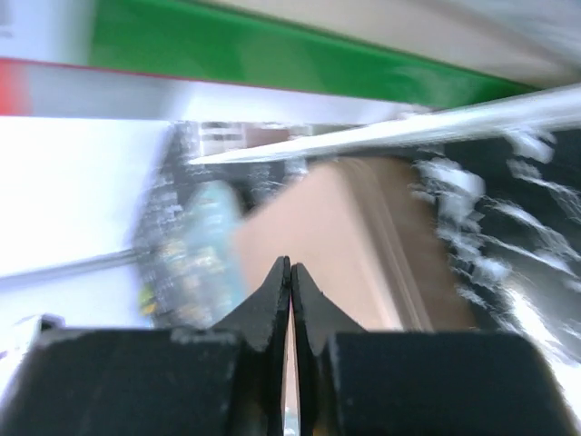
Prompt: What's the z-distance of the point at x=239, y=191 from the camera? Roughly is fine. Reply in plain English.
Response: I'd estimate 46cm.

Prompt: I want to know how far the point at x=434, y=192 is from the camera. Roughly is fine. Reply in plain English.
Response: 25cm from the camera.

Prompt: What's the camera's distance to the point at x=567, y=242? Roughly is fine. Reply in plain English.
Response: Roughly 20cm from the viewpoint.

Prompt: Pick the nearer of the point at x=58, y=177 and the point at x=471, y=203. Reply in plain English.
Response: The point at x=471, y=203.

